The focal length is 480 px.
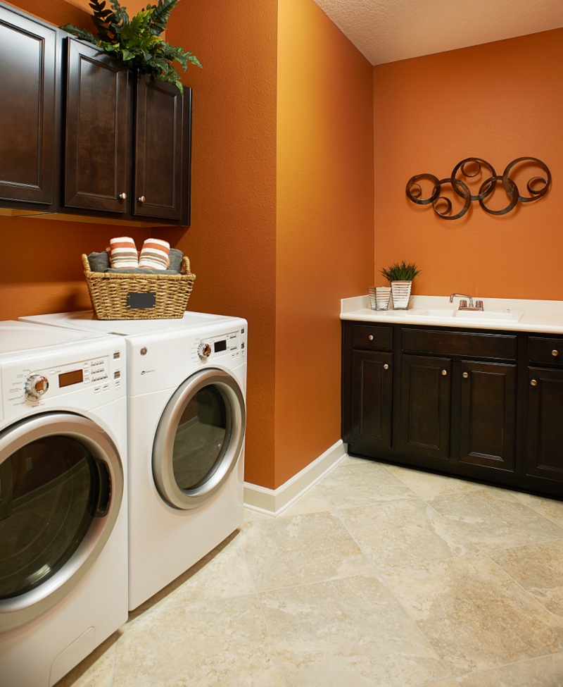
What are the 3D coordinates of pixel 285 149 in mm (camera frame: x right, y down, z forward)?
(18, -926, 2309)

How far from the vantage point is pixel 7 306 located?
201 centimetres

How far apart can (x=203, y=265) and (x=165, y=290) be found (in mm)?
541

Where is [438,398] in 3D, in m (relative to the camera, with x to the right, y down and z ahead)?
(0.88, 0.31, 2.73)

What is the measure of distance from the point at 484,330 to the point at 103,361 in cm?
197

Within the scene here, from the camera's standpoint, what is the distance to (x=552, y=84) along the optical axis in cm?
285

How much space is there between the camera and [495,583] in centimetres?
186

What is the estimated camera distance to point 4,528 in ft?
3.90

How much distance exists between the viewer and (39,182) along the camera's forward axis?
177 cm

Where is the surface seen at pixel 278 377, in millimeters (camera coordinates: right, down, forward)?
(-15, 165, 2361)

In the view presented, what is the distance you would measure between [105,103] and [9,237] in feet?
2.21

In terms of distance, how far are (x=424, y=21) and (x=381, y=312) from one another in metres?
1.67

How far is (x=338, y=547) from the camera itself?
2.10 meters

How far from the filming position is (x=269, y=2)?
2230 millimetres

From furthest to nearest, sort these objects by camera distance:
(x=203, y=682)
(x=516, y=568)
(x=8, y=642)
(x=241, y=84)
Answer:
(x=241, y=84), (x=516, y=568), (x=203, y=682), (x=8, y=642)

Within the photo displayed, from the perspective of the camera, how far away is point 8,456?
1.13 meters

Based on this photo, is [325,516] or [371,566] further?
[325,516]

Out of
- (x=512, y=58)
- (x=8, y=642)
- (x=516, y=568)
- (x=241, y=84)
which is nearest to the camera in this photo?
(x=8, y=642)

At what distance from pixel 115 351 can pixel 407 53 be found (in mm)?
2861

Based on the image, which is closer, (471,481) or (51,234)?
(51,234)

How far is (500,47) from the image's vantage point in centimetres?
297

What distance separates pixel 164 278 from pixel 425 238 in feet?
6.54

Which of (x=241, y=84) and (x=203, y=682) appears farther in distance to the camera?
(x=241, y=84)
